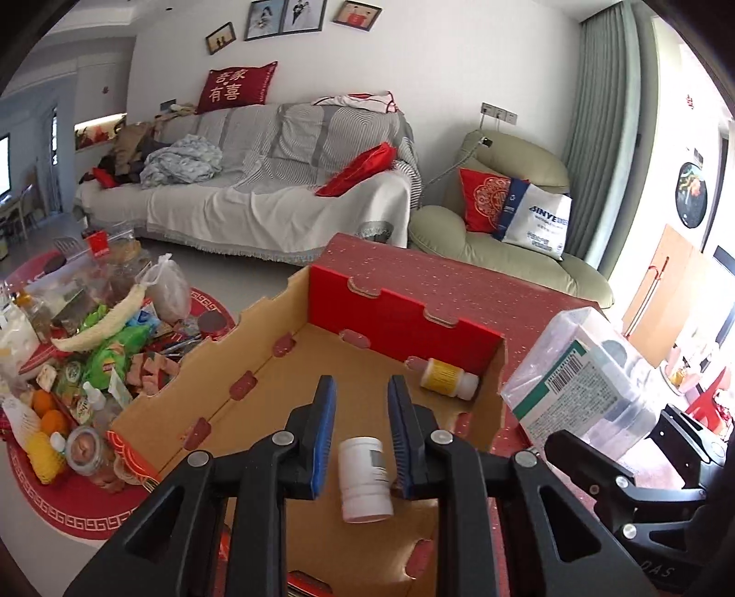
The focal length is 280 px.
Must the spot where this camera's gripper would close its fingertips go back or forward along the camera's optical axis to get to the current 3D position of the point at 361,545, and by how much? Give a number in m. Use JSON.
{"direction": "forward", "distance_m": 0.042}

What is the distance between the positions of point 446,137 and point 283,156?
1.07m

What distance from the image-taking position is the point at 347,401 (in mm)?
295

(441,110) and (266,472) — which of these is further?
(441,110)

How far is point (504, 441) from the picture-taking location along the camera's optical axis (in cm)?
26.9

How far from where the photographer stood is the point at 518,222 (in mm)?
1040

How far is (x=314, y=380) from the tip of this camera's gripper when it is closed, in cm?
19.1

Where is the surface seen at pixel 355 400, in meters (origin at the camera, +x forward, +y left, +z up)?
(0.297, 0.005, -0.094)

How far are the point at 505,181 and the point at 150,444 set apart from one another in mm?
1617

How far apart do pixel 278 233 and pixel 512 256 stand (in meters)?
0.99

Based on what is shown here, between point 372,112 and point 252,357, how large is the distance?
1.66 m

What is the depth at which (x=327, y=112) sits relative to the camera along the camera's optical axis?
1.41 m

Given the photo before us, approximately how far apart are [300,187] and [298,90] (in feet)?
3.41

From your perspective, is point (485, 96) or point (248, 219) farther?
point (485, 96)

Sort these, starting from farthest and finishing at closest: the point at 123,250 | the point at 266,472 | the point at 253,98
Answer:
the point at 253,98 → the point at 123,250 → the point at 266,472

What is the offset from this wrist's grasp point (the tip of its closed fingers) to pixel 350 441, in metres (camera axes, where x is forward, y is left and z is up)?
(0.085, 0.007, -0.070)

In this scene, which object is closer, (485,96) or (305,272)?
(305,272)

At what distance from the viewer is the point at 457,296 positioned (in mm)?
506

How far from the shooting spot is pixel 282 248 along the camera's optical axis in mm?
1202

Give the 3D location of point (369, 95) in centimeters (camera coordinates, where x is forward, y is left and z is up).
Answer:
(141.7, -6.2, 140.4)

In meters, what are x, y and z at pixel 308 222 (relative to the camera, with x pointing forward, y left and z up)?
(1.124, 0.215, 0.385)

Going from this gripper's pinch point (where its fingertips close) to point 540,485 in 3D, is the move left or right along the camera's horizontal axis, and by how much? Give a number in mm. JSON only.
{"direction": "right", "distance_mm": 47}

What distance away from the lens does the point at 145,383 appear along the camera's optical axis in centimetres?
36.9

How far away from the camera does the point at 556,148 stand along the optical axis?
136.8 centimetres

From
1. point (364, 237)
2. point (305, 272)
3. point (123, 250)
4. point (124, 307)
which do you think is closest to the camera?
point (305, 272)

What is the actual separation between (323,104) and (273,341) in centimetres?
174.0

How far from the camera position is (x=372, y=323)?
0.34m
